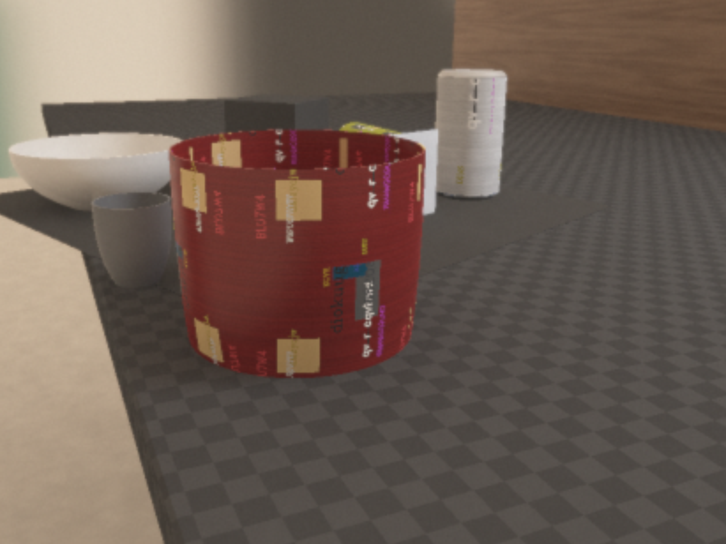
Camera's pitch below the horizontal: 19°
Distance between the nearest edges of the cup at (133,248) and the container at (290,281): 4.7 cm
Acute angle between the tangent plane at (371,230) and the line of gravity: 1°
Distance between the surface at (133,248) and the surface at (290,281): 16.1 cm
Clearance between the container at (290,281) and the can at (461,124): 27.5 cm
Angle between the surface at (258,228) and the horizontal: 89°
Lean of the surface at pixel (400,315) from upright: 5°
